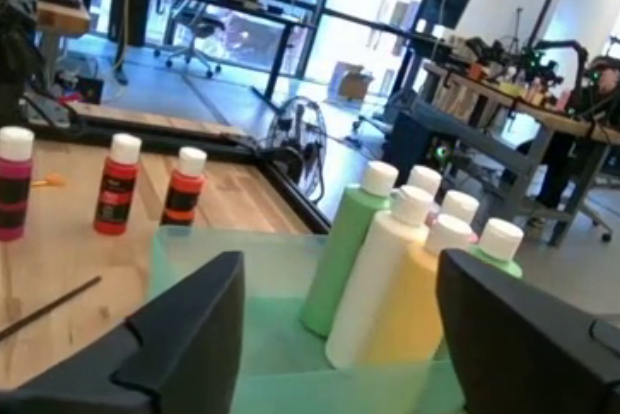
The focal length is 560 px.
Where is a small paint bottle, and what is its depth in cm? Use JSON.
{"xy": [120, 165], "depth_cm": 53.4}
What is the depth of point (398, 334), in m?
0.411
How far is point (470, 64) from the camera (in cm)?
354.5
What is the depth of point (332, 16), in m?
5.051
